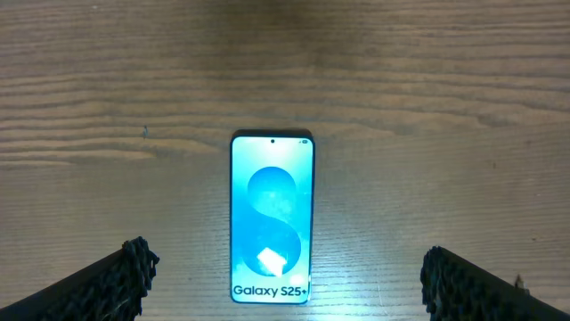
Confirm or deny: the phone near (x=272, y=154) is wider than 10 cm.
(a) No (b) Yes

a

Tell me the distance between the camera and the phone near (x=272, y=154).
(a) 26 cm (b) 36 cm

a

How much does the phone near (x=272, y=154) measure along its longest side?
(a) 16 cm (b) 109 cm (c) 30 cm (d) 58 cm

a

